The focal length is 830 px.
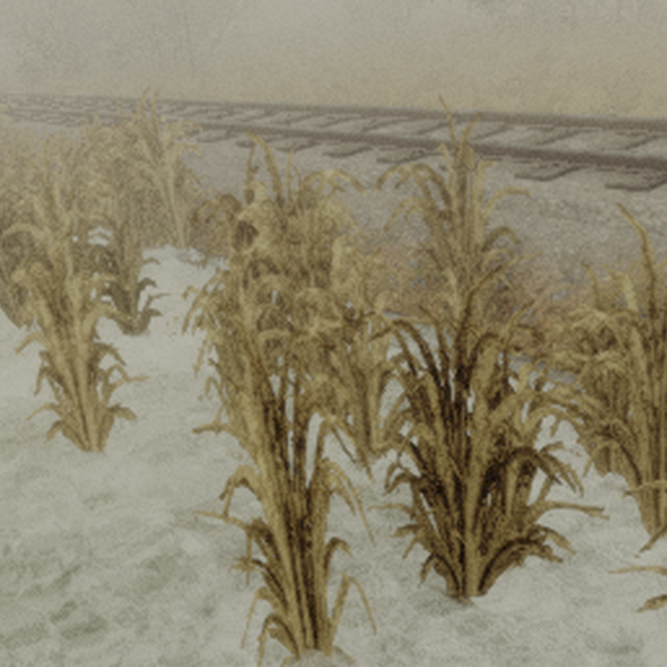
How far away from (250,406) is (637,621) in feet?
7.58

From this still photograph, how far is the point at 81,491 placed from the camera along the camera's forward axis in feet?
18.7

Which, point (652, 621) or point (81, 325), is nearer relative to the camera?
point (652, 621)

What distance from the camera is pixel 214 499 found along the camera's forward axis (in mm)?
5515

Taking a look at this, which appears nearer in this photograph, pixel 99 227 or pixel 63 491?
pixel 63 491

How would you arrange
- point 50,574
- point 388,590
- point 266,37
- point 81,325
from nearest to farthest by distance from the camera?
1. point 388,590
2. point 50,574
3. point 81,325
4. point 266,37

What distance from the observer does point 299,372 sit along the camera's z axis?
11.8 feet

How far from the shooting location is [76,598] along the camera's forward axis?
468cm

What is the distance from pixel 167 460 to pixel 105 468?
46 cm

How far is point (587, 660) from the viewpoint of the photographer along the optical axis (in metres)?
4.07

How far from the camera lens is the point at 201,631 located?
4378 mm

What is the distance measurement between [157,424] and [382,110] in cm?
757

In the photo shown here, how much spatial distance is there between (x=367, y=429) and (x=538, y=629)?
64.9 inches

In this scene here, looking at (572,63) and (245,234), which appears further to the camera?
(572,63)

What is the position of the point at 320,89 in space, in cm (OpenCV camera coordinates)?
(-41, -554, 1870)

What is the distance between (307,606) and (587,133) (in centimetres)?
812

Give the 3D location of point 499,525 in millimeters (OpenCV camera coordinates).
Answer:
(811, 972, 4428)

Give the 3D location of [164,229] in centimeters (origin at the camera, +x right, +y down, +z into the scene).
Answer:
(-212, -129, 996)

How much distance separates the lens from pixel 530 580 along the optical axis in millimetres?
4590

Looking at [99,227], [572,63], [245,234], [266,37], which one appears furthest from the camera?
[266,37]

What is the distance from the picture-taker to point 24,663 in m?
4.24

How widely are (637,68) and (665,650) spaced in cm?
1282

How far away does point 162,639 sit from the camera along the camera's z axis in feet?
14.3
